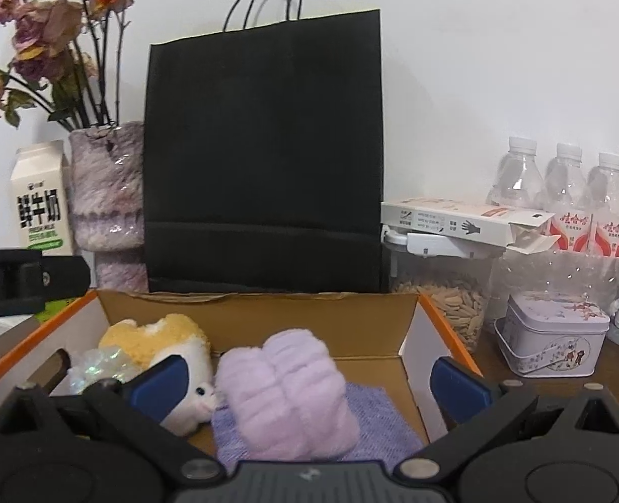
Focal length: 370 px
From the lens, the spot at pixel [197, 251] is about 37.2 centimetres away.
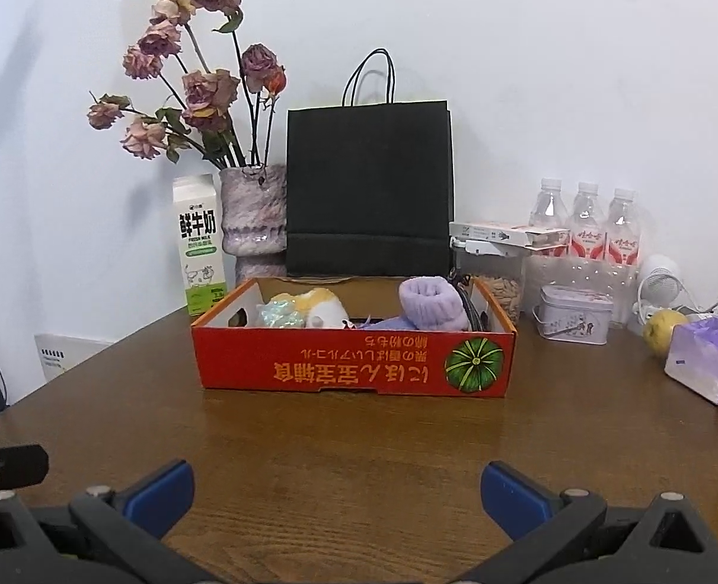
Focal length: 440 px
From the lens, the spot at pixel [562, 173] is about 64.4 centimetres away.
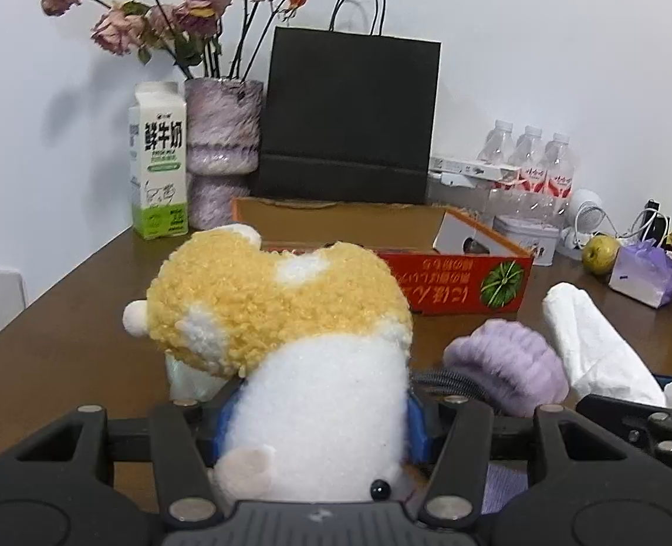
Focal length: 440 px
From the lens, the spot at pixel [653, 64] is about 67.1 centimetres away.
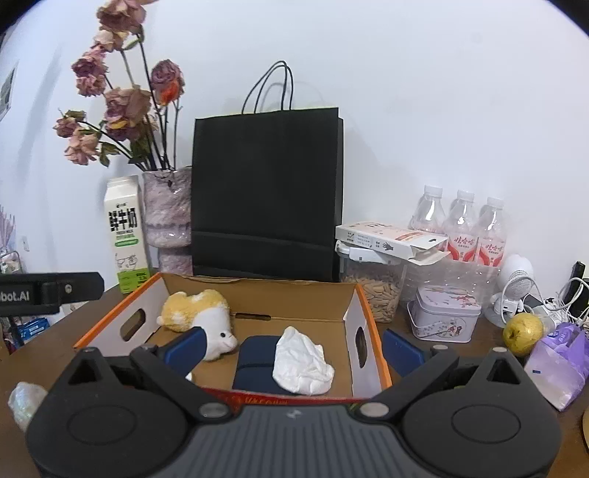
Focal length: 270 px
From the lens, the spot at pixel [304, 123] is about 34.3 centimetres away.
